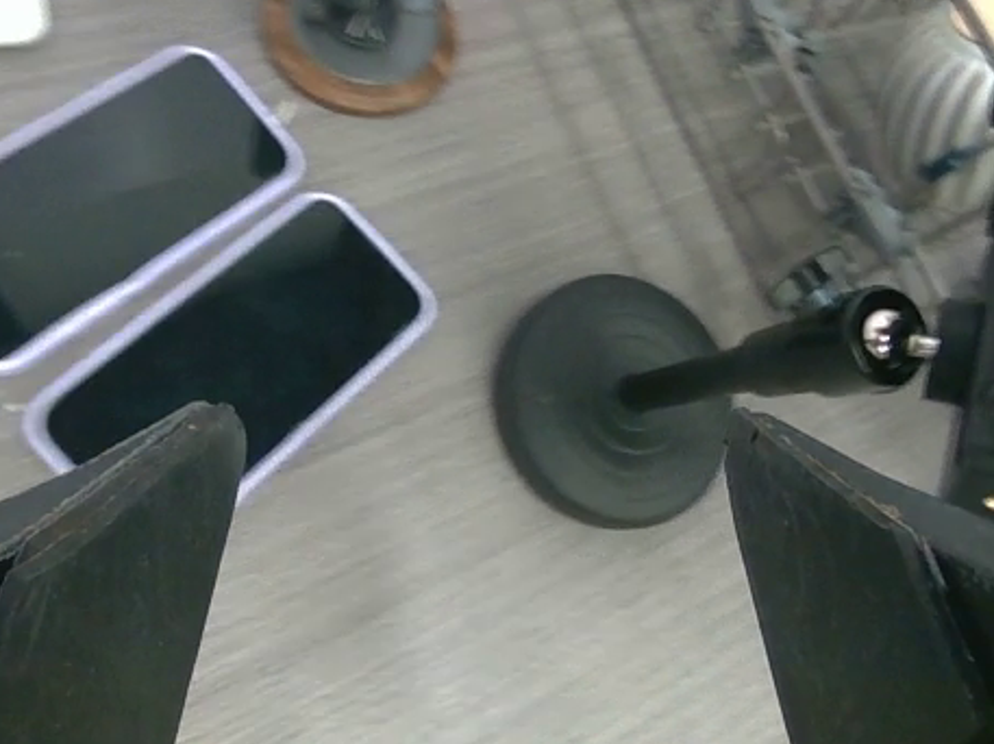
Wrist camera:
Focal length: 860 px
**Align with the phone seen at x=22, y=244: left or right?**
Left

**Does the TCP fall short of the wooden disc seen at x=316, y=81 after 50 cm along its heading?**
No

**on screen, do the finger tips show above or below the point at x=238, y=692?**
Above

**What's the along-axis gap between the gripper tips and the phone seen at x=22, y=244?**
14.6 cm

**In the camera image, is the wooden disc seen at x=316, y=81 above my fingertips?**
Yes

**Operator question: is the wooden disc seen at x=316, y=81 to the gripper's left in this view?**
Yes

